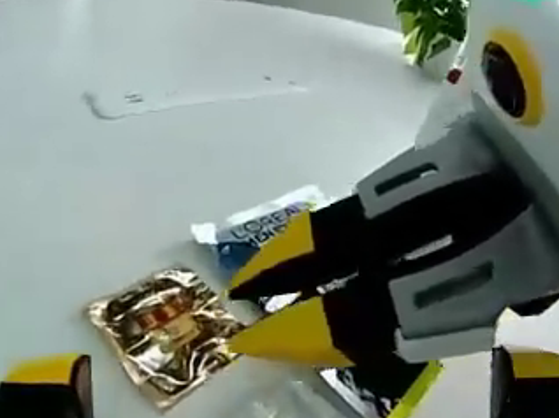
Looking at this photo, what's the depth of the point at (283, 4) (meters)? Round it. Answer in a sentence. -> Relative to the camera, the point at (283, 4) sits at a depth of 2.75 m.
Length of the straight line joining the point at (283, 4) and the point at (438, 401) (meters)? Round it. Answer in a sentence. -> From the point at (283, 4) to the point at (438, 401) it is 3.14 m.
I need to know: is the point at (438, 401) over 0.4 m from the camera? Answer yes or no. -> No
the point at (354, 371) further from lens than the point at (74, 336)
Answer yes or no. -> Yes
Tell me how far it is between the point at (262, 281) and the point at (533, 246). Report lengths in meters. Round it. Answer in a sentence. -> The estimated distance from the point at (533, 246) to the point at (262, 281) is 0.10 m.
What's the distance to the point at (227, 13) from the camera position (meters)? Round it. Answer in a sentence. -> In this image, the depth of the point at (227, 13) is roughly 0.78 m.
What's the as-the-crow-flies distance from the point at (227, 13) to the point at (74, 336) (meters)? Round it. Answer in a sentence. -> The distance of the point at (227, 13) from the point at (74, 336) is about 0.82 m.
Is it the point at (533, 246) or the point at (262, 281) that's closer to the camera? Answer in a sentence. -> Between the point at (533, 246) and the point at (262, 281), the one that comes first in depth is the point at (533, 246).
